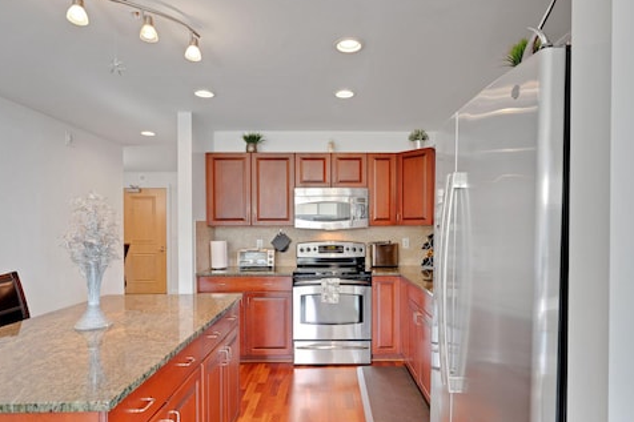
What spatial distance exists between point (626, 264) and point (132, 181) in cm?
775

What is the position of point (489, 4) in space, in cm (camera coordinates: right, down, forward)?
(78, -93, 181)

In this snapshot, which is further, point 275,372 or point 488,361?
point 275,372

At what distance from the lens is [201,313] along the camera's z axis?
1.95 m

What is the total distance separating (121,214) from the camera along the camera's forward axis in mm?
5529

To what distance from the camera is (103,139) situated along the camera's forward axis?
502 centimetres

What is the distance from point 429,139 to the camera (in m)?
4.31

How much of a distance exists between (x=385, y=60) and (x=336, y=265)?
2.33 m

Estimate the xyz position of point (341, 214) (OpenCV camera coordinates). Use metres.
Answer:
(0.26, 0.05, 4.11)

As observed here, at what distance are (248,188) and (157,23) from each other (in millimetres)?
2204

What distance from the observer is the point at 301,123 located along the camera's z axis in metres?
4.07

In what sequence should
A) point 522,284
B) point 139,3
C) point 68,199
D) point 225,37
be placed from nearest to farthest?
1. point 522,284
2. point 139,3
3. point 225,37
4. point 68,199

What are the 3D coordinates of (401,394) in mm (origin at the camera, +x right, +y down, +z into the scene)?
(669, 1454, 3011)

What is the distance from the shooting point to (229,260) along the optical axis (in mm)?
4402

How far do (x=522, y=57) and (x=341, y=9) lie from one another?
0.91 metres

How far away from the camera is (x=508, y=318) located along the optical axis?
3.57ft

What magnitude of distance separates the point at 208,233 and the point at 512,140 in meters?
3.53

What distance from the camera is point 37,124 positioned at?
3.93 metres

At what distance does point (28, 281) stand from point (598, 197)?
4453 millimetres

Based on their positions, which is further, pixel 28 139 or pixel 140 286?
pixel 140 286

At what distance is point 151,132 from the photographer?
4572mm

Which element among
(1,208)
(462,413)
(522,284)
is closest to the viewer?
(522,284)

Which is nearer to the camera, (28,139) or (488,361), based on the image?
(488,361)
